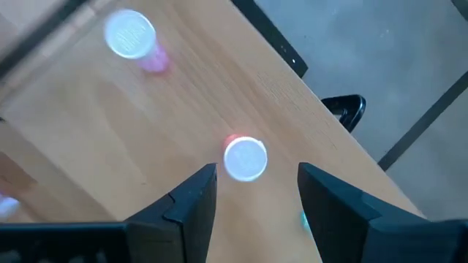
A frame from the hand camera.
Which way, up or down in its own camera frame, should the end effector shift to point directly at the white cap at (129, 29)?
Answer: up
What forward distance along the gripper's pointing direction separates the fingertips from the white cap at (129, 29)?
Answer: approx. 0.05 metres
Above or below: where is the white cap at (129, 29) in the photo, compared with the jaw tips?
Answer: above
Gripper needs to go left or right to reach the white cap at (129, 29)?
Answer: left
